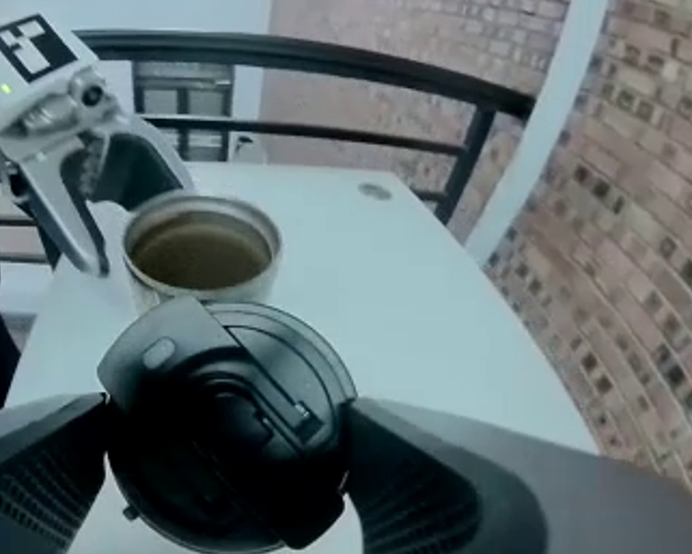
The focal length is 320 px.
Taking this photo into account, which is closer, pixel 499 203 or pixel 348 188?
pixel 348 188

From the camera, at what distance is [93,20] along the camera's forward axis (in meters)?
2.61

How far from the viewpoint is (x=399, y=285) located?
442 mm

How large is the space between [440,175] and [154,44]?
118.5cm

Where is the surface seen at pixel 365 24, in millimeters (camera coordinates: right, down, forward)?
(224, -1574, 1772)

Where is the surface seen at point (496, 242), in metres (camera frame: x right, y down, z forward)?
(0.483, -0.102, 1.054)

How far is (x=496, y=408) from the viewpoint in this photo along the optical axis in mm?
352

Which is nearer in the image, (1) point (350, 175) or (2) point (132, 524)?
(2) point (132, 524)

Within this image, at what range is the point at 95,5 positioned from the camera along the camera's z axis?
249.4 cm

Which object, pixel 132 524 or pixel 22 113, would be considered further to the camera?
pixel 132 524

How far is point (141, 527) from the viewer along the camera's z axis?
6.48 inches

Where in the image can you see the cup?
[199, 248]

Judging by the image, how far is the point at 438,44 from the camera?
4.195 feet

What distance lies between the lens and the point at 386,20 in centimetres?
156.8

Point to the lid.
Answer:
(231, 425)

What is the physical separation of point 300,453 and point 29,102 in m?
0.24

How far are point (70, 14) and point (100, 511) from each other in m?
5.40

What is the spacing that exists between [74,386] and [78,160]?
191 millimetres

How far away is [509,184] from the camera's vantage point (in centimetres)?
95.4
